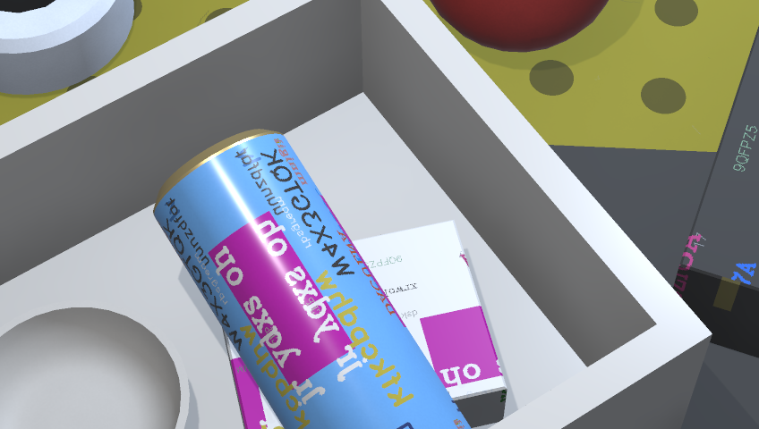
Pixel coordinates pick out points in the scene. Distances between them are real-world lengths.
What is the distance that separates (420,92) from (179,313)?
12.1 centimetres

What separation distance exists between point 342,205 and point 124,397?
0.374ft

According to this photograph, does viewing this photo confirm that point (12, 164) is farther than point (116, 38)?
No

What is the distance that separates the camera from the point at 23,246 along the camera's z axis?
628mm

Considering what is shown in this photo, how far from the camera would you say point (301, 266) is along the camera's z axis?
55.8 cm

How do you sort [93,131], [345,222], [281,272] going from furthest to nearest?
1. [345,222]
2. [93,131]
3. [281,272]

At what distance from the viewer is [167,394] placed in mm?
600

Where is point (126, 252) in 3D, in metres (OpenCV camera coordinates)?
(-0.096, 0.014, 0.645)

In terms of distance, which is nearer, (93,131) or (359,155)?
(93,131)

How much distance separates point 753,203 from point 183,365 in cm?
21.0

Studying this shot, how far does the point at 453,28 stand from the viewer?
0.706 meters

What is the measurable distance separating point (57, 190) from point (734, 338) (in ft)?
0.823

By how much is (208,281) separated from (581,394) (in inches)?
5.14

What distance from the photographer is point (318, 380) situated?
0.550 meters

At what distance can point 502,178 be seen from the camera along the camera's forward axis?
60.0cm

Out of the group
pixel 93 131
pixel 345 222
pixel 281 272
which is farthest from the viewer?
pixel 345 222

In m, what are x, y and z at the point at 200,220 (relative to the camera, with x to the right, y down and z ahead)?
(-0.060, 0.002, 0.566)

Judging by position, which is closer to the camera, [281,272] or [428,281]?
[281,272]

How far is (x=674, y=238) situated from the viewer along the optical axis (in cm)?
65.1

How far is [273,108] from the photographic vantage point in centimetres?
65.6

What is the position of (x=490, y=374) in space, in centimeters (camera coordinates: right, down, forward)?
(3.8, 5.5, 58.6)

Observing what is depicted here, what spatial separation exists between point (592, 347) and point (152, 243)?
17.2 centimetres

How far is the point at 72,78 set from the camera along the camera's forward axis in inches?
26.93
